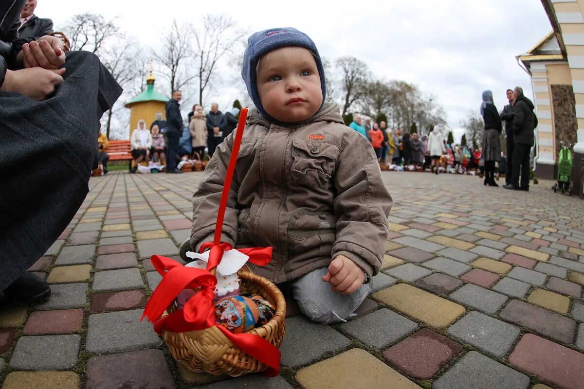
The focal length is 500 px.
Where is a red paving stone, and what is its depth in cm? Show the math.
Pixel: (422, 354)
Endpoints: (385, 360), (462, 347)
Size in pixels = √((462 − 385)² + (360 − 347)²) = 78 px
Actual size ≈ 13.2 cm
Depth = focal length × actual size / size in pixels = 500 × 13.2 / 78 = 84.6 cm
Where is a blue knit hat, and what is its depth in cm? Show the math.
Pixel: (269, 44)
Endpoints: (242, 76), (309, 37)
Size in pixels = √((309 − 242)² + (76 − 37)²) = 78 px
Actual size ≈ 15.8 cm
Depth = focal length × actual size / size in pixels = 500 × 15.8 / 78 = 101.3 cm
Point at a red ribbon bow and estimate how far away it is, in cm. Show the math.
Pixel: (204, 301)
Endpoints: (151, 260), (279, 354)
Size in pixels = √((279 − 151)² + (354 − 260)²) = 159 px
Actual size ≈ 23.0 cm
Depth = focal length × actual size / size in pixels = 500 × 23.0 / 159 = 72.3 cm
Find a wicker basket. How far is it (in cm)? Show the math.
Pixel: (218, 345)
Endpoints: (183, 364), (285, 301)
Size in pixels = √((285 − 183)² + (364 − 301)²) = 120 px
Actual size ≈ 17.4 cm
Depth = focal length × actual size / size in pixels = 500 × 17.4 / 120 = 72.5 cm
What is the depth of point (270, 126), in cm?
107.9
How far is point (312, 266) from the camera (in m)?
1.00
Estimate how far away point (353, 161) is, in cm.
102.0
